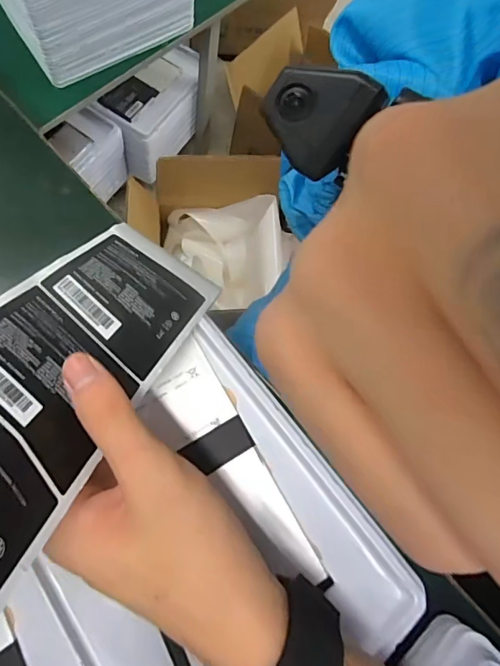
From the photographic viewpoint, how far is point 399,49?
0.224 m

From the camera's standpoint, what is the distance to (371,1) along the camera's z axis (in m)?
0.229

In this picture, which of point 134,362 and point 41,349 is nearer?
point 41,349

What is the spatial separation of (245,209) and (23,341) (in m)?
0.771

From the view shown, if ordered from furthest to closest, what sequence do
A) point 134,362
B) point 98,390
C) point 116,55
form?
point 116,55, point 134,362, point 98,390

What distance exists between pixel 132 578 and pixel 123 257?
0.175m

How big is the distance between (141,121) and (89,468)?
0.815 meters

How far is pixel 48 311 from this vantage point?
237mm

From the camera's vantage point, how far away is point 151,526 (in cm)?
19.4

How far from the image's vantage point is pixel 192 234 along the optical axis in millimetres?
893

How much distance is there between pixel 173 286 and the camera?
0.997ft

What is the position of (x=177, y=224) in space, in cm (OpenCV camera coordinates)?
(-16.1, -23.3, 92.4)

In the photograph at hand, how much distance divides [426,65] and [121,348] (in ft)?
0.707

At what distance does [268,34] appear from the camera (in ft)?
2.931

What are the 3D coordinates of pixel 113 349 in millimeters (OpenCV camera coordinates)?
(-80, 6, 259)

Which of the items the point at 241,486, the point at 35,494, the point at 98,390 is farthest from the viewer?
the point at 241,486

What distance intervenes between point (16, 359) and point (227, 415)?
14.2 cm

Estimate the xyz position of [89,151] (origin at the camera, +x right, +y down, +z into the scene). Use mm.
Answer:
(-310, -348, 784)

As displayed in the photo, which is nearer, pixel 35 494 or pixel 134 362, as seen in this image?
pixel 35 494

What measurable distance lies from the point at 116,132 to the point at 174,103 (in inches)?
6.27

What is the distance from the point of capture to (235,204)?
92.6 centimetres

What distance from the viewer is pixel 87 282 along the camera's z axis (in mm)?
265
